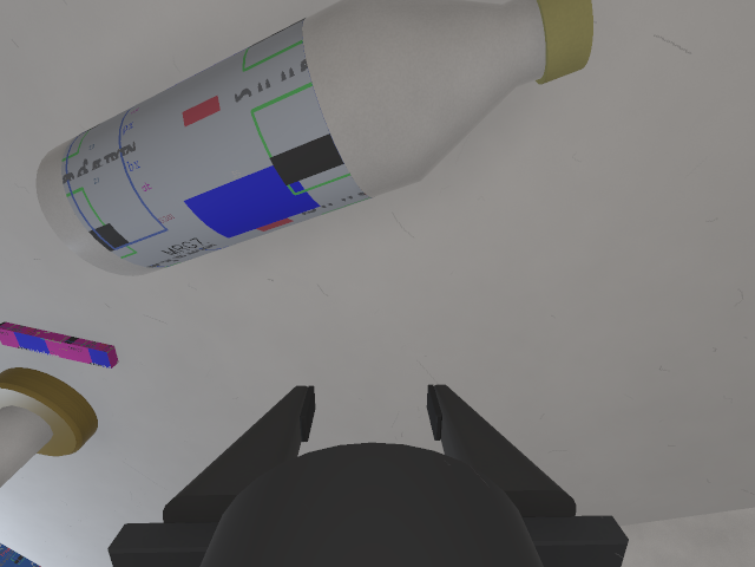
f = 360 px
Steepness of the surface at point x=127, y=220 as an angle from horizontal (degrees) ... 7
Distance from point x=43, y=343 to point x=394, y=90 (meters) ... 0.32
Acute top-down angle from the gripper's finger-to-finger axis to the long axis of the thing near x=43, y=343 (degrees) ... 9
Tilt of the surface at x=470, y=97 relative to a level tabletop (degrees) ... 36
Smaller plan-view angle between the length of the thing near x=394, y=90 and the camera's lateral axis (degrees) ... 20
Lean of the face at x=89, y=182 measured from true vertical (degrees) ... 67
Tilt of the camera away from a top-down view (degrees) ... 30
